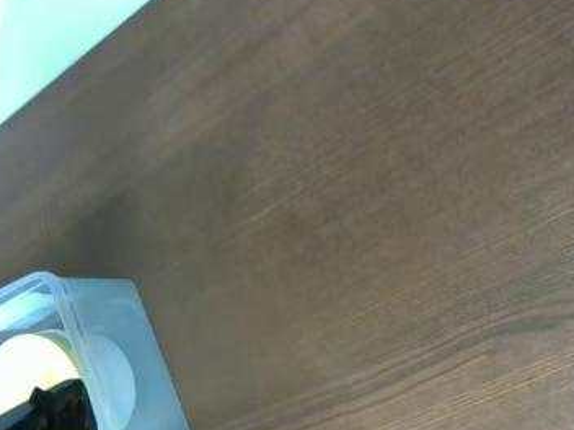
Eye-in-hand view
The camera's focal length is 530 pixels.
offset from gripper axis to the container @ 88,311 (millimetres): 210 left, 176 down
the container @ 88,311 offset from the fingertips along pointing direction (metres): 0.280
